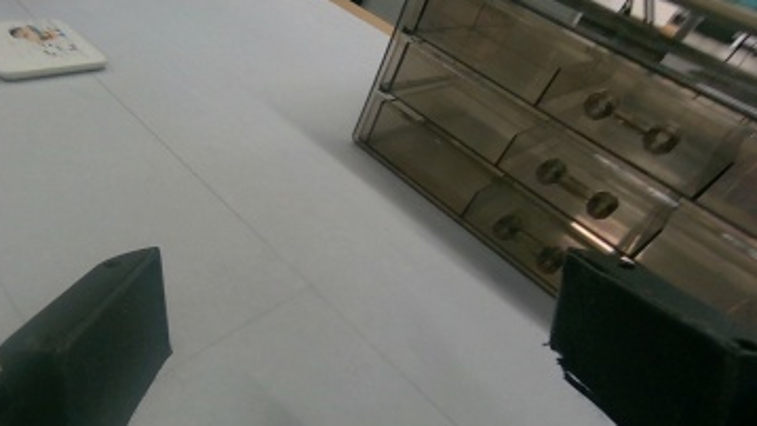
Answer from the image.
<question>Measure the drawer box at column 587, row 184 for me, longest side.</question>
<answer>68 millimetres</answer>
